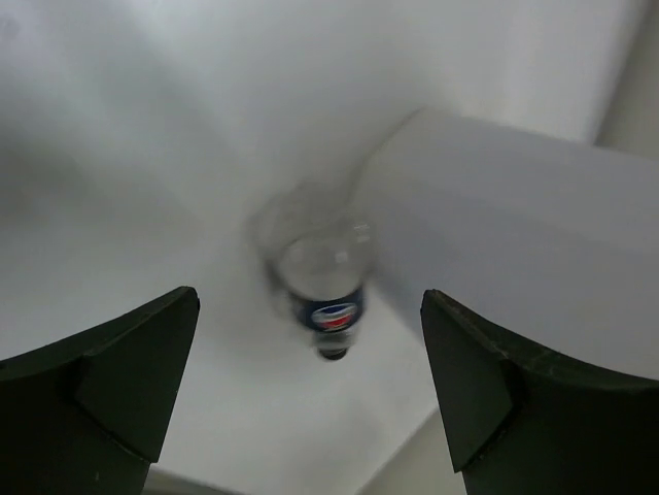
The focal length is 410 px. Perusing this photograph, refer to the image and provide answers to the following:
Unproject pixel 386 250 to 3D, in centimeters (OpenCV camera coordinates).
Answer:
(4.3, -0.1, 26.7)

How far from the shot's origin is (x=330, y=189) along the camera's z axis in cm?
29.1

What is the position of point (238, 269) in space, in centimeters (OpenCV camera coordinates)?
(-5.6, 1.2, 27.2)

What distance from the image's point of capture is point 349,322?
279 millimetres

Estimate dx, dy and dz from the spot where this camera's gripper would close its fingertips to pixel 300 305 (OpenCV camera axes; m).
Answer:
(-0.009, 0.018, 0.113)

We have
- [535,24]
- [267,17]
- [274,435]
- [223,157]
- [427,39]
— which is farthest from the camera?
[274,435]

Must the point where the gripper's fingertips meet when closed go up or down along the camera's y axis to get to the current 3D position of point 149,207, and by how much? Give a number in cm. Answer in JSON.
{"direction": "up", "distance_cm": 3.9}

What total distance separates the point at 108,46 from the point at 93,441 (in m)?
0.15

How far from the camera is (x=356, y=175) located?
11.82 inches

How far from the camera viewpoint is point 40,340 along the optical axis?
207 millimetres

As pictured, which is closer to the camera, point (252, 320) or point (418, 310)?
point (418, 310)

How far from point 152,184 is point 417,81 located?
199 mm

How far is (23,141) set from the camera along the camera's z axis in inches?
6.29

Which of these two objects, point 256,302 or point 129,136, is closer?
point 129,136

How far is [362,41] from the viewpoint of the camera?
0.795 feet

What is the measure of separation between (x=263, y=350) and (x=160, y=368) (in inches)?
8.78

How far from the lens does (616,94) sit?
555 mm

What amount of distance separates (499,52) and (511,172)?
0.17 meters

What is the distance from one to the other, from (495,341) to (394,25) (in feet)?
0.74

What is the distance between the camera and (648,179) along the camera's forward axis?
199 mm

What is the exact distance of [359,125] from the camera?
0.28 meters

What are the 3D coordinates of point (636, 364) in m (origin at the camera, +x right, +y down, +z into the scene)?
(0.132, 0.047, 0.167)

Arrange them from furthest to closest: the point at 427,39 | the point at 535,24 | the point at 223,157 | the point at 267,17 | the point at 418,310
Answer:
1. the point at 535,24
2. the point at 427,39
3. the point at 418,310
4. the point at 223,157
5. the point at 267,17

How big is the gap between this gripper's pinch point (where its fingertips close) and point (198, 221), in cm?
11.1

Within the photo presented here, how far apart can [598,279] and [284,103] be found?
184 millimetres

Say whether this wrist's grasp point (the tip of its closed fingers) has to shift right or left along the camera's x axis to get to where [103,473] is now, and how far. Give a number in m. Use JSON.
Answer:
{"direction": "left", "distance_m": 0.043}

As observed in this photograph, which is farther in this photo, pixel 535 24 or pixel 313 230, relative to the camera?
pixel 535 24
